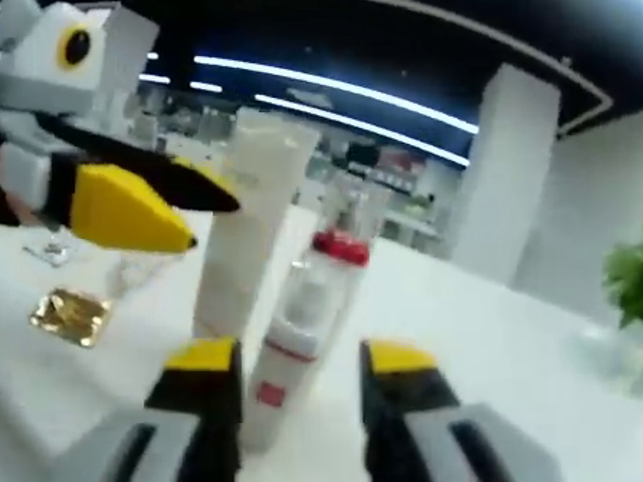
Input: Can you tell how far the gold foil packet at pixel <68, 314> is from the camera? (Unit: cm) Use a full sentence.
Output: The estimated depth of the gold foil packet at pixel <68, 314> from the camera is 17.2 centimetres.
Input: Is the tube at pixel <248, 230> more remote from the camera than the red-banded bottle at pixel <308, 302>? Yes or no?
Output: yes
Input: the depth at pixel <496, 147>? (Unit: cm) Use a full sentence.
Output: From where the picture was taken, pixel <496, 147> is about 230.9 centimetres away.
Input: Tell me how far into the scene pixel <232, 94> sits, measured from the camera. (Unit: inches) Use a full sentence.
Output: Relative to the camera, pixel <232, 94> sits at a depth of 182.1 inches.
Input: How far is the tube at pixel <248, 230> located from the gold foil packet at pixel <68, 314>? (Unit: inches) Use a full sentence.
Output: The segment joining the tube at pixel <248, 230> and the gold foil packet at pixel <68, 314> has a length of 6.7 inches.
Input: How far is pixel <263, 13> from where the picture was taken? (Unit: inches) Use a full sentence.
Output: From where the picture was taken, pixel <263, 13> is about 116.5 inches away.
